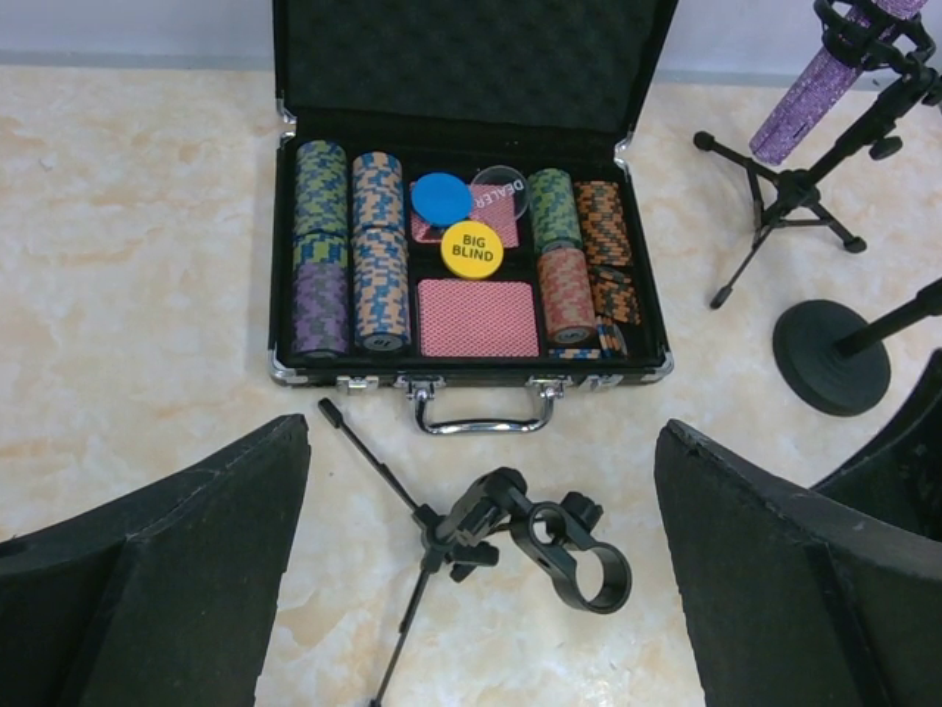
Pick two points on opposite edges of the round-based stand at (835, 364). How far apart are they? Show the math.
Real span ~ 10.6 cm
Opposite edges: (795, 306), (866, 409)
Apparent span = sqrt((866 - 795)**2 + (409 - 306)**2) = 125 px
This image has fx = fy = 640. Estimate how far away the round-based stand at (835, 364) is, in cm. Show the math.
Depth = focal length * real span / apparent span = 640 * 10.6 / 125 = 54.3 cm
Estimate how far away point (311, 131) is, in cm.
50.1
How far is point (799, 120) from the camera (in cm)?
55.1
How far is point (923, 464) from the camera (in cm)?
28.4
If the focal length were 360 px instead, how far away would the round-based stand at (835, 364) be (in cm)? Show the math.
Depth = focal length * real span / apparent span = 360 * 10.6 / 125 = 30.5 cm
